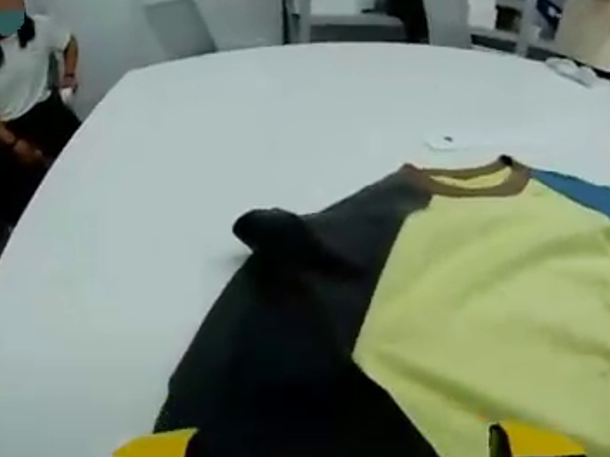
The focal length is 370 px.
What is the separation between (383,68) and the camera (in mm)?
649

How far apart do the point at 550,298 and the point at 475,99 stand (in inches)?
16.95

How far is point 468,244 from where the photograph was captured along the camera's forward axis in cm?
24.1

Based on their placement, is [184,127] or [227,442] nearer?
[227,442]

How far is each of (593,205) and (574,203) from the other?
2.9cm

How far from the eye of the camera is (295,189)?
0.314 metres

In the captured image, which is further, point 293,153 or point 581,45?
point 581,45

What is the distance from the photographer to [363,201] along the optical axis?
287 mm

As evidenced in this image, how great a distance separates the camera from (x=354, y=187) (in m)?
0.314

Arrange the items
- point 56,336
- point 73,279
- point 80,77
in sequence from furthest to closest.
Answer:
point 80,77 > point 73,279 > point 56,336

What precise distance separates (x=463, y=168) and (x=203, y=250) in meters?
0.253

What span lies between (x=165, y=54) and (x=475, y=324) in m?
1.715

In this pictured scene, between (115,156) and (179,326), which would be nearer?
(179,326)

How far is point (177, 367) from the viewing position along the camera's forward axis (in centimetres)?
16.9

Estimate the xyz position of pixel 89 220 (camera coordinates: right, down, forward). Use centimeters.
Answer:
(-19.9, -1.2, 29.7)

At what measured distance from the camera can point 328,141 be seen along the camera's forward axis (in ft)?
1.266

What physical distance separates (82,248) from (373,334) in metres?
0.241

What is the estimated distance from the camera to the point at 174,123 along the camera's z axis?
453mm

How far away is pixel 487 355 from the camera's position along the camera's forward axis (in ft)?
0.571

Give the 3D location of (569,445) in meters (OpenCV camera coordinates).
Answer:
(0.073, 0.060, 0.070)

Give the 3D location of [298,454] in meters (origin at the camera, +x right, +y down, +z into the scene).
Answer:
(-0.005, 0.095, 0.135)

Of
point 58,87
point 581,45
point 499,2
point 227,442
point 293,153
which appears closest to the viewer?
point 227,442

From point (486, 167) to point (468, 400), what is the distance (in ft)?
0.855
